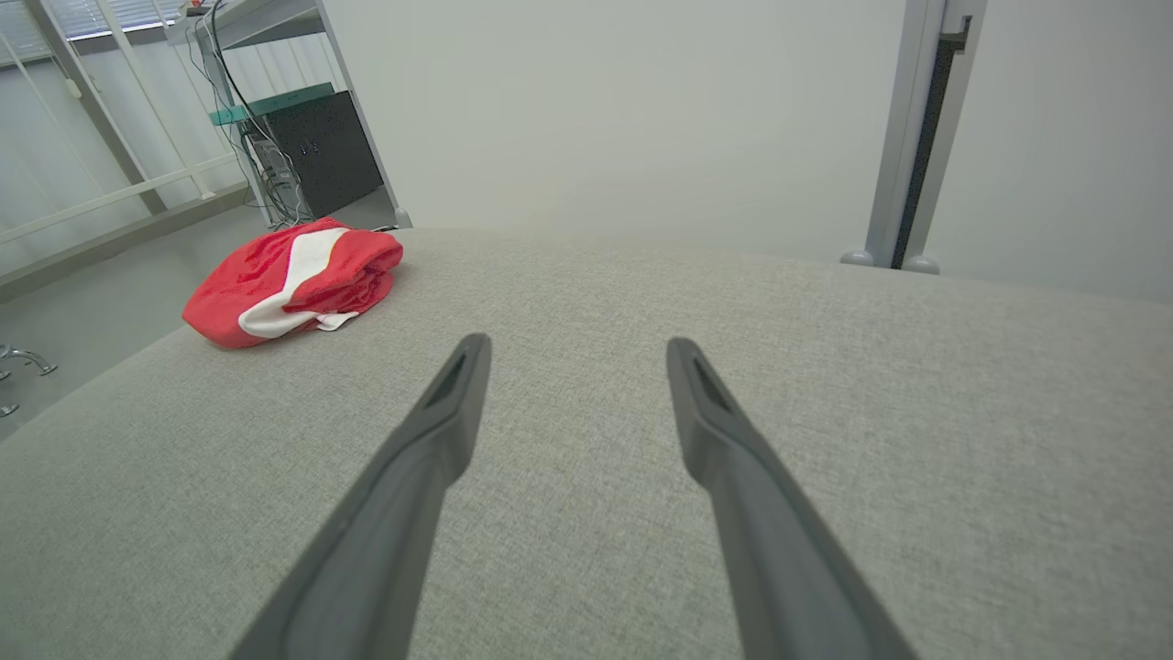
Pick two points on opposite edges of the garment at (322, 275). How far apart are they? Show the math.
Actual span ≈ 18.5 cm
Edge pixels: (182, 314), (401, 254)
Span in pixels = √((401 − 182)² + (314 − 254)²) = 227 px
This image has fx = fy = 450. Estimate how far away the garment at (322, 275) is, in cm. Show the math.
Depth = focal length × actual span / span in pixels = 450 × 18.5 / 227 = 36.7 cm
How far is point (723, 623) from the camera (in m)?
0.144
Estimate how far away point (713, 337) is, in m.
0.269
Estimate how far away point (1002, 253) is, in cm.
49.0
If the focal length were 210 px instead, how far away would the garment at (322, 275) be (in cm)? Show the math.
Depth = focal length × actual span / span in pixels = 210 × 18.5 / 227 = 17.1 cm
